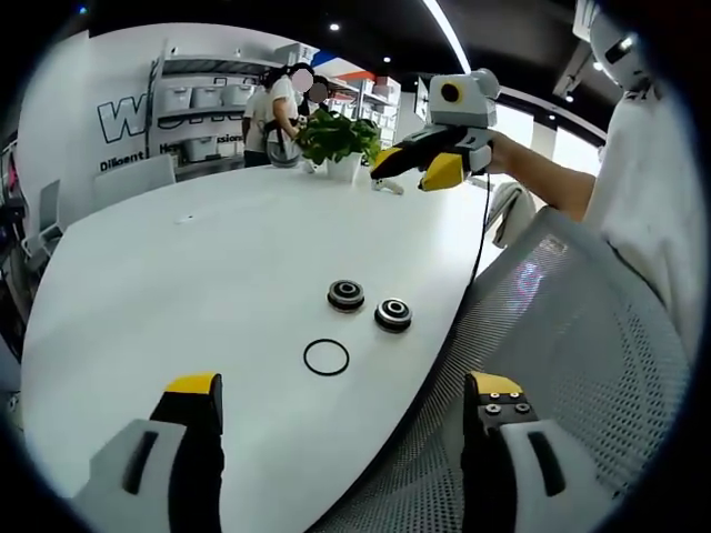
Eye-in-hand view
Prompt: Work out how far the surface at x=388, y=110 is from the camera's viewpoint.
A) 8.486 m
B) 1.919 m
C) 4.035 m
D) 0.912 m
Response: C

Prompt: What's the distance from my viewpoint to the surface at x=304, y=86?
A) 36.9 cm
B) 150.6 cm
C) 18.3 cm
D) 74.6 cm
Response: B

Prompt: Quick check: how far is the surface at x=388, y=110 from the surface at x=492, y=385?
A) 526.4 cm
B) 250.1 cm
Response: A

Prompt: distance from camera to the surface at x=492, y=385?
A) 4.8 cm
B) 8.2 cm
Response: B

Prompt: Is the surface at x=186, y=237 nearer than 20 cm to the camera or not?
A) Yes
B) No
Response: B

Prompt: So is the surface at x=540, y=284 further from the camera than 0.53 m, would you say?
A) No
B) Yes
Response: A

